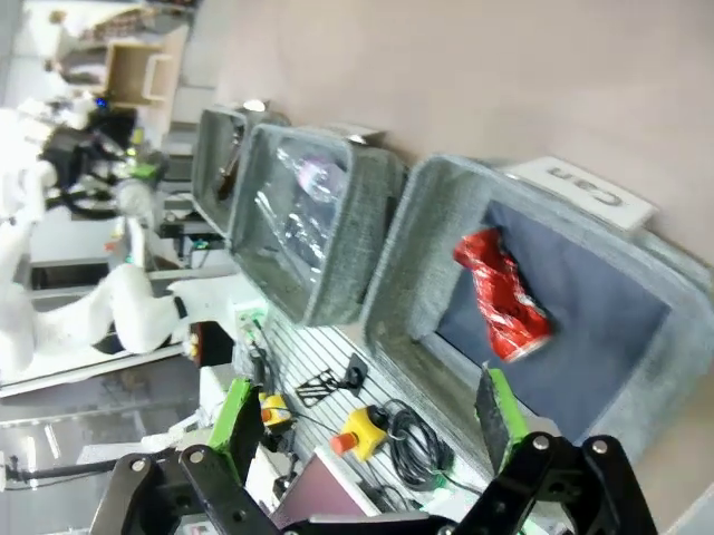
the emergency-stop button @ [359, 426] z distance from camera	71.4 centimeters
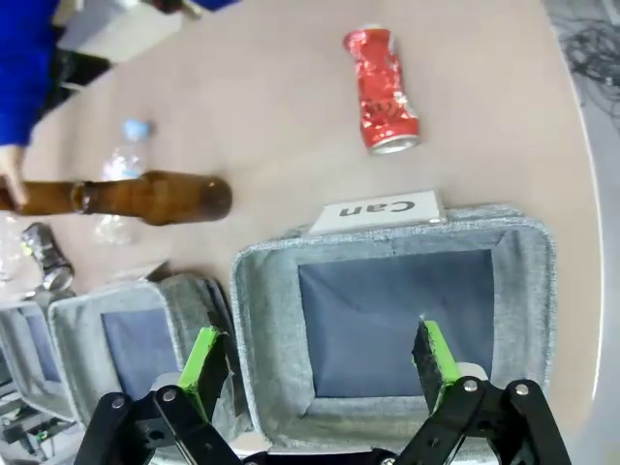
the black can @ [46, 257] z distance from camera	48.8 centimeters
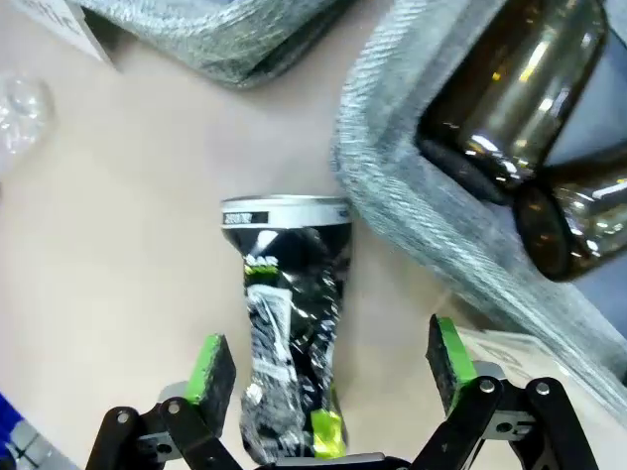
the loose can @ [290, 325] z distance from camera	13.7 centimeters
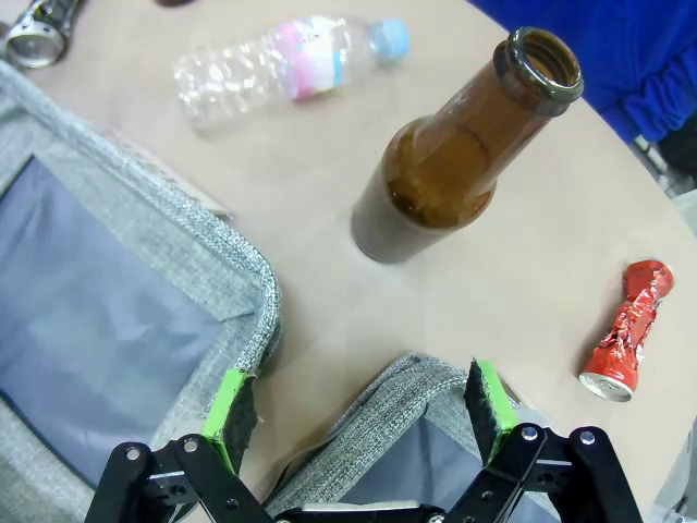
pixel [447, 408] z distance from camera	25.2 centimeters
